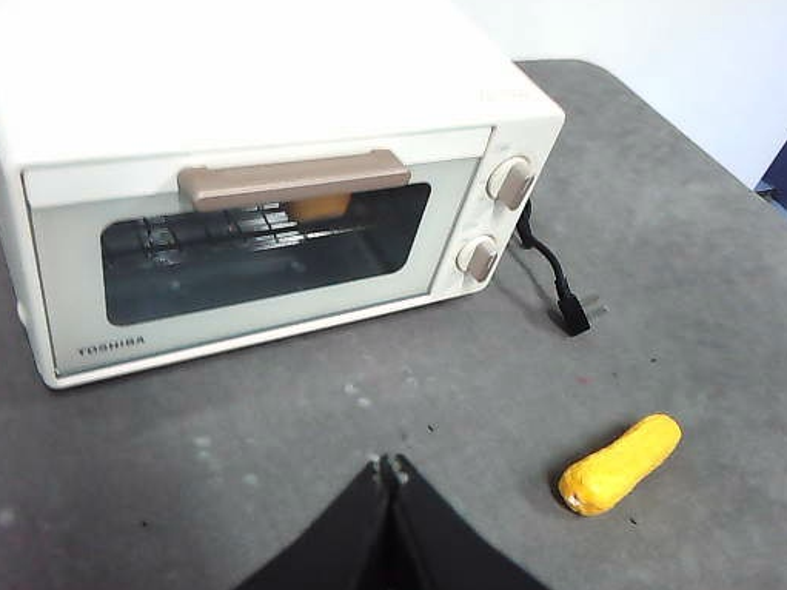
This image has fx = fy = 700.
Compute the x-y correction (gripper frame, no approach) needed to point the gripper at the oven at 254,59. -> You'd move 8.4 cm to the left and 8.0 cm up.
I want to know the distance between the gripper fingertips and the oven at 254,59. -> Looks like 38.1 cm.
